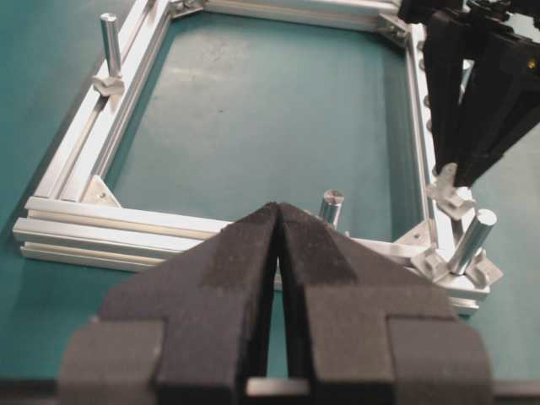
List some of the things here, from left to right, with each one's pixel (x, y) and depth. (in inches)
silver aluminum frame: [62, 223], 13.8 in
silver metal rod: [108, 21], 15.9 in
silver metal rod: [332, 200], 12.0 in
metal corner bracket: [391, 27], 21.8 in
silver metal rod: [484, 220], 11.9 in

